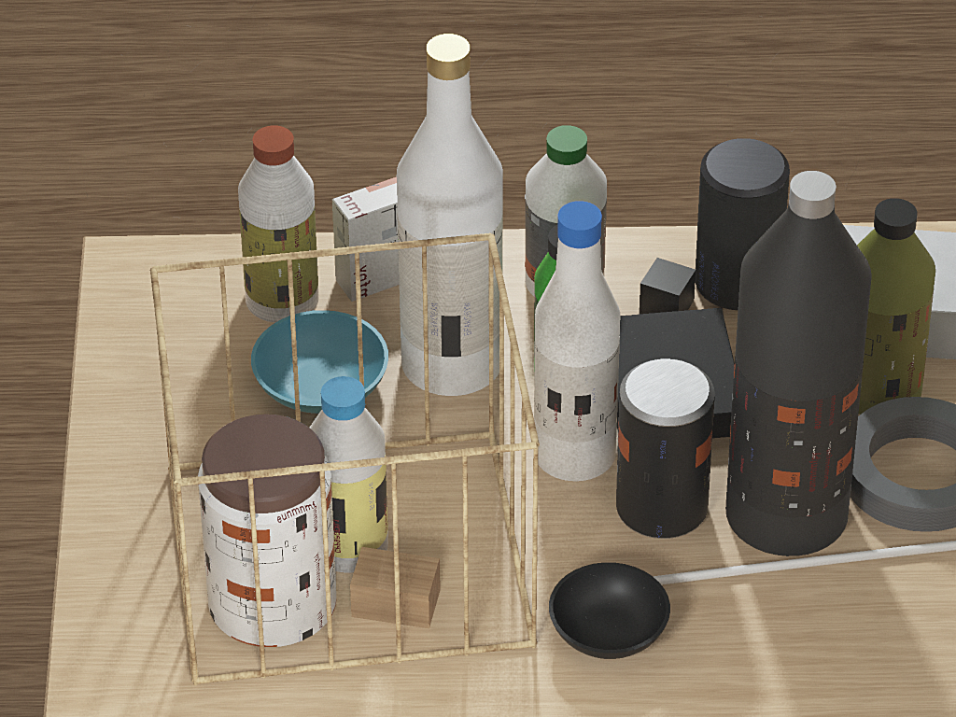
**So how far away from us is the bowl at <609, 610> in this picture?**
2.53 metres.

**So how far away from us is the spot at pixel <400, 604> in this picture?**
2.46 metres.

**So how far away from us is the jar at <275, 527> in this picture?**
2.42 metres.

**So how far away from us is the bottle at <577, 354> in this picture?**
2.54 metres.

**So how far away from us is the spot at pixel <659, 518> in this picture?**
2.56 metres.

**So how far away from us is the spot at pixel <775, 290> in this picture?**
2.41 metres.

